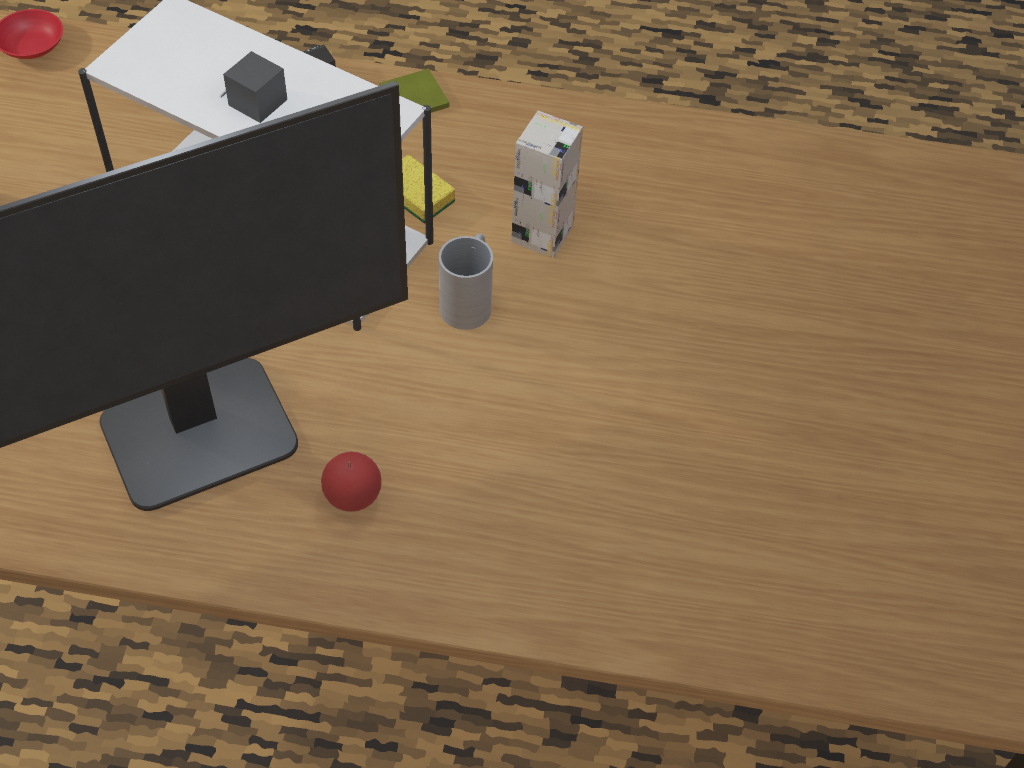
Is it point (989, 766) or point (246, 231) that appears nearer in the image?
point (246, 231)

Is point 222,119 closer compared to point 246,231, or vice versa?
point 246,231

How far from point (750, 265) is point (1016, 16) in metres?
1.712

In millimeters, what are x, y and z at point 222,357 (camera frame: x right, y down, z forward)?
(-350, -32, 1764)

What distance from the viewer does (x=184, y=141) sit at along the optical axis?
215.2 cm

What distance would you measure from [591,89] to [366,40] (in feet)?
1.709

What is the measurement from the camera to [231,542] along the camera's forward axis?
177.7 centimetres

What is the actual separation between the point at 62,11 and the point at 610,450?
2049 mm

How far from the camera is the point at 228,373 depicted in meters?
1.911

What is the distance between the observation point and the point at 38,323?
1574 millimetres

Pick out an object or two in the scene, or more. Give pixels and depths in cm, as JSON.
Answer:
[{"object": "monitor", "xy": [198, 289], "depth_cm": 165.1}, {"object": "mug", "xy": [465, 293], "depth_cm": 191.4}]

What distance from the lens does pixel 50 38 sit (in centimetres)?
228.0

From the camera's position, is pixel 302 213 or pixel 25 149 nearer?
pixel 302 213

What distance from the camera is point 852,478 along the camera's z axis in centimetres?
185.8

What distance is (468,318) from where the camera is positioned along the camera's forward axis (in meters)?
1.958

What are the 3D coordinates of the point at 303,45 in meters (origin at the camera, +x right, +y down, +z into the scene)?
(-0.466, -0.756, 3.257)

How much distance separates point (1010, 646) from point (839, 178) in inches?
29.98

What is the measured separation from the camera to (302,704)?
2.353 m
